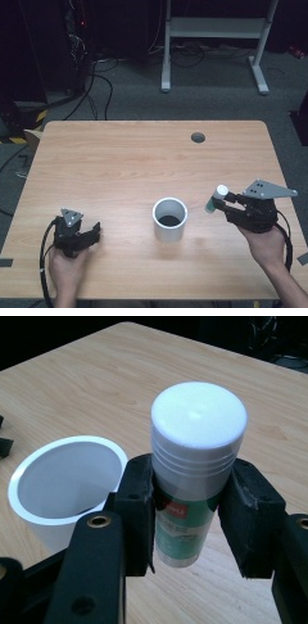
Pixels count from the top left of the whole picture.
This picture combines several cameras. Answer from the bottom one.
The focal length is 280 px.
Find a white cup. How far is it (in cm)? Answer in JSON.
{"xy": [67, 489], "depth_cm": 24.9}
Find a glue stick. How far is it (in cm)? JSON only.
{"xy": [195, 470], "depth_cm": 7.7}
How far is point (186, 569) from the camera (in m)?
0.244
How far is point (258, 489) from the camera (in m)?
0.079
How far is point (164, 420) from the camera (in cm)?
7.4
